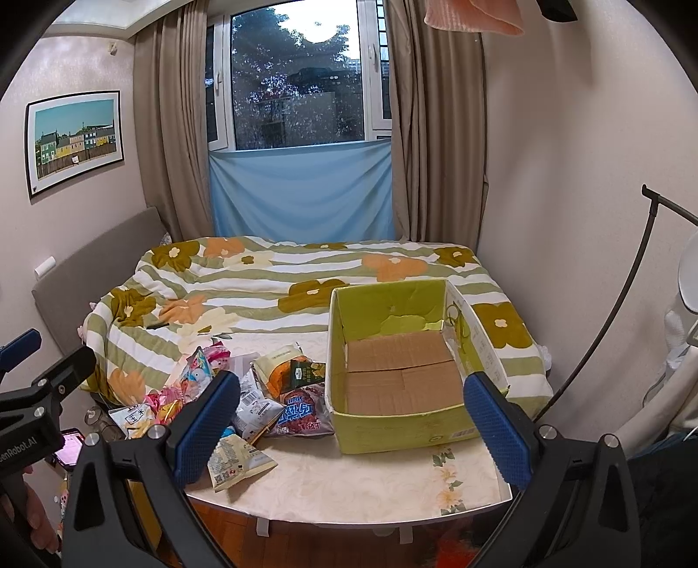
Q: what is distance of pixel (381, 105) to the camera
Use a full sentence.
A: Measured from the camera, pixel (381, 105) is 1.294 meters away.
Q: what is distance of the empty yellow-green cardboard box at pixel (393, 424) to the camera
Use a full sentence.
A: Measured from the camera, the empty yellow-green cardboard box at pixel (393, 424) is 0.305 meters away.
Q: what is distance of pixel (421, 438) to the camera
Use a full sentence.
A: Measured from the camera, pixel (421, 438) is 0.334 meters away.
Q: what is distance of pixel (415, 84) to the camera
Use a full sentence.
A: Measured from the camera, pixel (415, 84) is 1.046 meters away.
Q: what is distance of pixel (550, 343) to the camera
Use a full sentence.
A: Measured from the camera, pixel (550, 343) is 0.823 meters away.
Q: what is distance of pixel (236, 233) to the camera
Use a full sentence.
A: Measured from the camera, pixel (236, 233) is 1.740 meters away.
